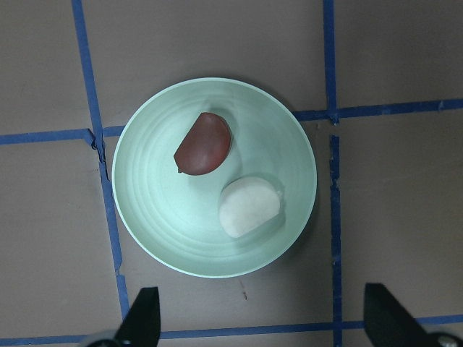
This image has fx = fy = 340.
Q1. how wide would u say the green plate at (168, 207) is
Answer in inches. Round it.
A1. 8 in

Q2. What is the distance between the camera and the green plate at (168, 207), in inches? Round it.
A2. 14 in

